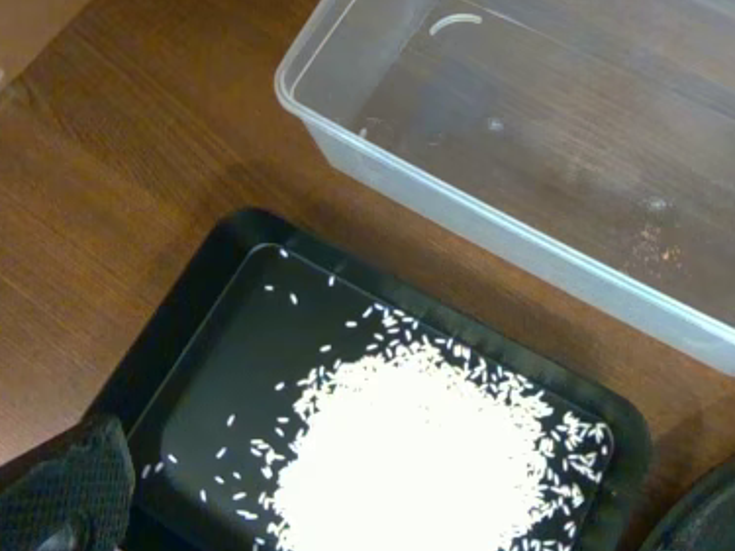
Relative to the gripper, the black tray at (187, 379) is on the left.
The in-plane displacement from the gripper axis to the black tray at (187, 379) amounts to 15.3 cm to the left and 17.9 cm down.
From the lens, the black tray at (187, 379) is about 38.0 cm away.
